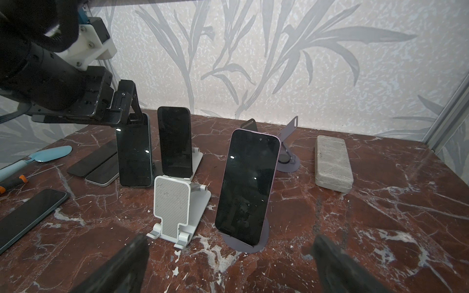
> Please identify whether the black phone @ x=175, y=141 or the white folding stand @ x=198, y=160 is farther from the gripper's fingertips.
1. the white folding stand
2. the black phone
1.
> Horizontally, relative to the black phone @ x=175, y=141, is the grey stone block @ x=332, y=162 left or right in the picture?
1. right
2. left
1.
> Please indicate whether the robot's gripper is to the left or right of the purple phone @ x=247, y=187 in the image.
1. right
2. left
2.
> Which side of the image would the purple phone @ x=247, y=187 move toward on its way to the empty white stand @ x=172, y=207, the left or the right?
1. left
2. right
1.
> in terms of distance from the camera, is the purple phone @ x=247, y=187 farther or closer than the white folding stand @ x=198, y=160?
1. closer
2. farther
1.
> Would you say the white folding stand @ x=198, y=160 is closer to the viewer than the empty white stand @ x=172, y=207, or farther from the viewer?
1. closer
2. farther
2.
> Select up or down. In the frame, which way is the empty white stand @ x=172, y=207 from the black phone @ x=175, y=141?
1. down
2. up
1.
